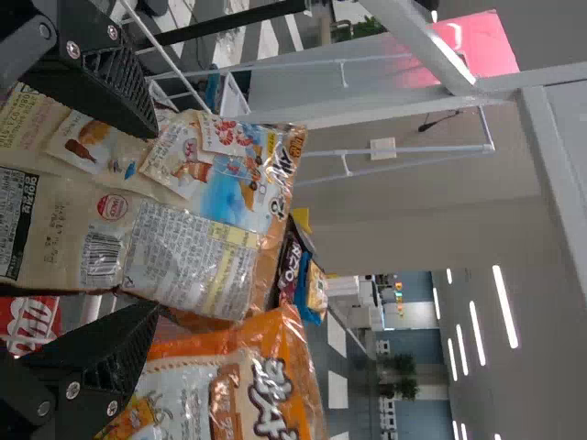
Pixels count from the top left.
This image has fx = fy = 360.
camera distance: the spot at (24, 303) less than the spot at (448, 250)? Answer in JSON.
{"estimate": true}
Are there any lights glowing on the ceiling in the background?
Yes, several long white ones
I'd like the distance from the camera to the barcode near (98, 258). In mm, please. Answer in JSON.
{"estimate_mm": 196}
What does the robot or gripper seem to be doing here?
Picking up a snack bag
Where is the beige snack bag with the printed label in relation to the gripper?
The beige bag is between the two black jaws of the gripper.
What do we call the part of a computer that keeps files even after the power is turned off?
Storage, such as a hard drive or SSD
